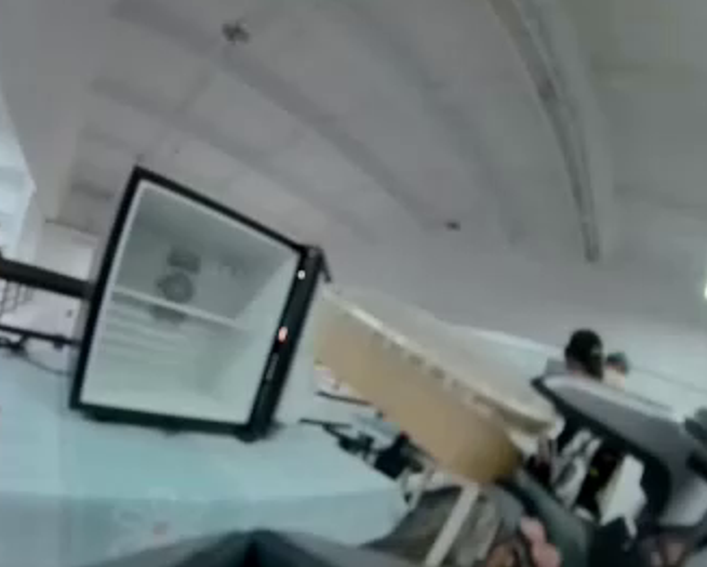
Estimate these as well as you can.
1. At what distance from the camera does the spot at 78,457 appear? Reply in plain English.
Measured from the camera, the spot at 78,457 is 0.306 m away.
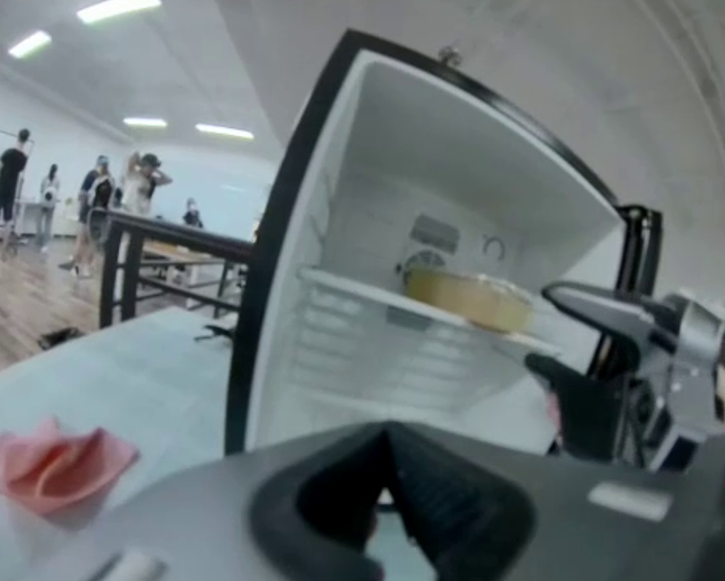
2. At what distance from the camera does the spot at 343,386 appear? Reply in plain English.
Measured from the camera, the spot at 343,386 is 0.387 m away.
